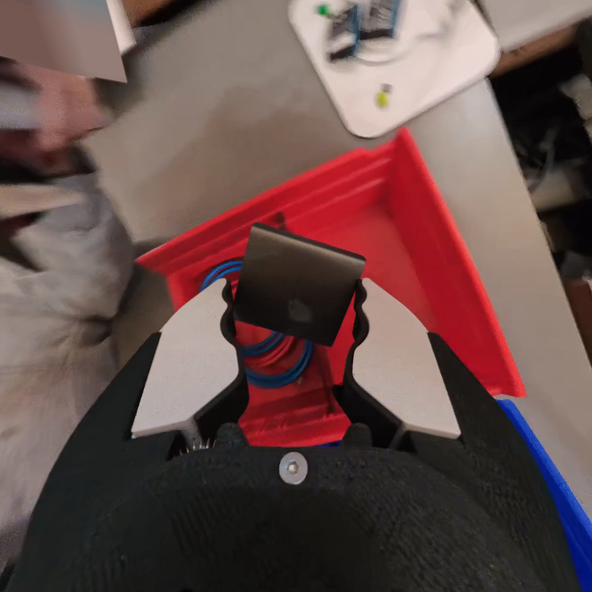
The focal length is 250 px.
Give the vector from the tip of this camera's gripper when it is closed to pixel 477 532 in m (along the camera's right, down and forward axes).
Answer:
(0.031, 0.048, -0.103)

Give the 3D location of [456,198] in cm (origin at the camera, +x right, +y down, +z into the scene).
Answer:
(17.7, -10.8, 27.4)

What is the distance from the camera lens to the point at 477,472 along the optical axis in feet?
0.173

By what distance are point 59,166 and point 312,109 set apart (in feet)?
0.927

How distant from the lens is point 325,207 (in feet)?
0.857

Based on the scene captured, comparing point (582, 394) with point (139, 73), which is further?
point (139, 73)

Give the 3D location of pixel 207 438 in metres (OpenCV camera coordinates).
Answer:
(-0.024, 0.039, 0.067)

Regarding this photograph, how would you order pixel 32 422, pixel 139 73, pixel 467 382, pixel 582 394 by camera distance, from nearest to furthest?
1. pixel 467 382
2. pixel 582 394
3. pixel 32 422
4. pixel 139 73

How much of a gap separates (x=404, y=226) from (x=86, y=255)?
34.6cm

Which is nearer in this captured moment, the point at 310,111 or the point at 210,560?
the point at 210,560

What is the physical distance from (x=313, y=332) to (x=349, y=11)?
15.33 inches

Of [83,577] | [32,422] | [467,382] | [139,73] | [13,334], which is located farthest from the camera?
[139,73]

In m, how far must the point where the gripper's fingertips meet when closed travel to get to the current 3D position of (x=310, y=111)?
0.292

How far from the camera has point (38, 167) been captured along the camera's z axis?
6.06 inches

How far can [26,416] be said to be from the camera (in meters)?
0.261

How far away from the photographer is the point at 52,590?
0.037 metres

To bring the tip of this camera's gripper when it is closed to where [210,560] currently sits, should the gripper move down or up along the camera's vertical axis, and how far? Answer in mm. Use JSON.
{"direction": "down", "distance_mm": 50}

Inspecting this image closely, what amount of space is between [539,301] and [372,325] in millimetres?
268

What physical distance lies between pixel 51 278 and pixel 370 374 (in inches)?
14.59

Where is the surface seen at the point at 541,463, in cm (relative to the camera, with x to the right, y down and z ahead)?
(16.4, 11.2, 16.6)

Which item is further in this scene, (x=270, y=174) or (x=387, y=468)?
(x=270, y=174)

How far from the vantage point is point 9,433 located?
24.8 centimetres

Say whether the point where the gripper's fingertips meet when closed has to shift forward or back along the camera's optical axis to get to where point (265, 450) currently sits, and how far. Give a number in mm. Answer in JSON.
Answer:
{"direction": "back", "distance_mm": 92}

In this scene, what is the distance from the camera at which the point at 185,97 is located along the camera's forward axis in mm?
374

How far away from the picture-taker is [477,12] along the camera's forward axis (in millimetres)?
270

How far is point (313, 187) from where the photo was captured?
0.228m

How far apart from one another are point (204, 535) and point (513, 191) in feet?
1.179
